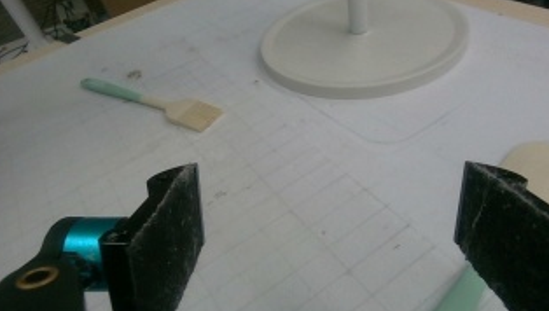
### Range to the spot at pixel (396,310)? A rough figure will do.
0.19 m

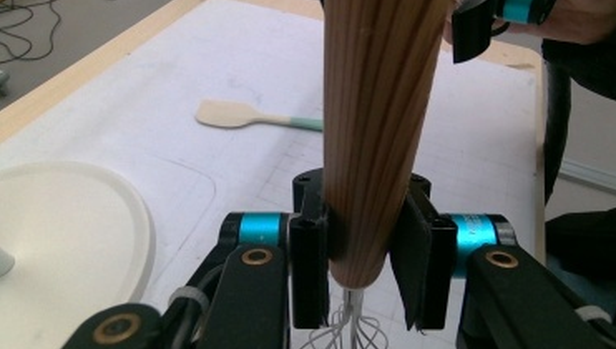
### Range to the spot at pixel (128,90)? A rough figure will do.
0.43 m

